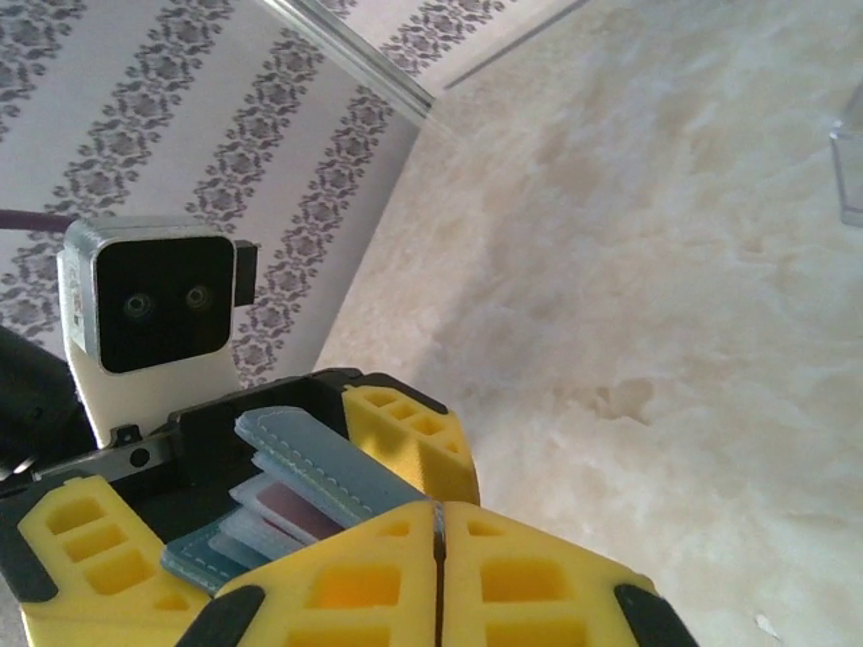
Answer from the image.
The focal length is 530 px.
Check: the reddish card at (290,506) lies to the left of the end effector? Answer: Yes
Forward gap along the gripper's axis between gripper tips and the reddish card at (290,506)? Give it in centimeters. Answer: 1.9 centimeters
